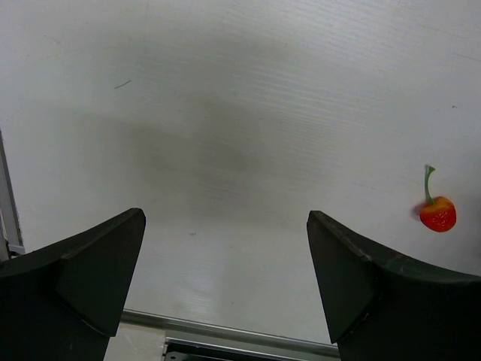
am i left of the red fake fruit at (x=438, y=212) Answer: Yes.
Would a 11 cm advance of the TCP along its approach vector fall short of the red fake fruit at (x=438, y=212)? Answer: No.
